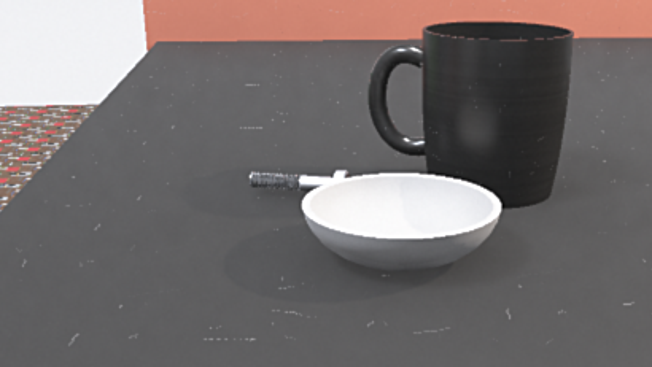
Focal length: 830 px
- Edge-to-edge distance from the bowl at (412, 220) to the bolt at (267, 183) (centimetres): 3.0
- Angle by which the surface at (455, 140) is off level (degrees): 86
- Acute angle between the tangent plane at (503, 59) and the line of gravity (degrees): 0
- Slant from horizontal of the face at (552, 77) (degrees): 89
